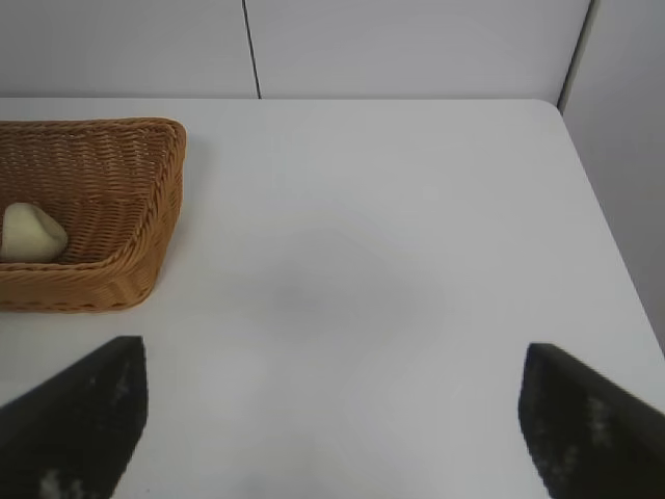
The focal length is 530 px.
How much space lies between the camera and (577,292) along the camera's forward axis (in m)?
0.45

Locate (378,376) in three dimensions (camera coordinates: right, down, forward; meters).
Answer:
(0.032, 0.103, 0.397)

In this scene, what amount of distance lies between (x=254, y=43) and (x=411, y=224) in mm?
314

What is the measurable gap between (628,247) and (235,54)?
546mm

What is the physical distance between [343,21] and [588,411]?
60.3cm

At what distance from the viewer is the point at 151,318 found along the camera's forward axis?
1.461ft

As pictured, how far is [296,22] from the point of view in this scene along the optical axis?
2.069 feet

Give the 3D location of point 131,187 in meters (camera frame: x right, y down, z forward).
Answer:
(-0.204, -0.050, 0.535)

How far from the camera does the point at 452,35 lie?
2.059ft

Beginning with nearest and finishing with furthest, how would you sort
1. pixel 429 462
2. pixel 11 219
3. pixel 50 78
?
pixel 429 462 < pixel 11 219 < pixel 50 78

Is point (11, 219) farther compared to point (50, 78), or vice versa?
point (50, 78)

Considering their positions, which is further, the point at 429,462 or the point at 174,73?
the point at 174,73

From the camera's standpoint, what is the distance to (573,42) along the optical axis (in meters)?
0.62

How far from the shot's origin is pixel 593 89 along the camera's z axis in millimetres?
629

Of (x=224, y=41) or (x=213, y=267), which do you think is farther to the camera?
(x=224, y=41)

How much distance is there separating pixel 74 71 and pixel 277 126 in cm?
28.3

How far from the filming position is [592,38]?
0.60 meters

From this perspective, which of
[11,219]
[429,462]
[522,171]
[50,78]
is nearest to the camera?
[429,462]

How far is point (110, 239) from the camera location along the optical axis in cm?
50.7

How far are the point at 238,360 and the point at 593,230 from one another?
0.34 meters

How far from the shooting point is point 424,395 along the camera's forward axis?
15.15 inches

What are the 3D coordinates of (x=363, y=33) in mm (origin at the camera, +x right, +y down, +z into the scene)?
(32, -242, 634)

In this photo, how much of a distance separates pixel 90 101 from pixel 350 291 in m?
0.48
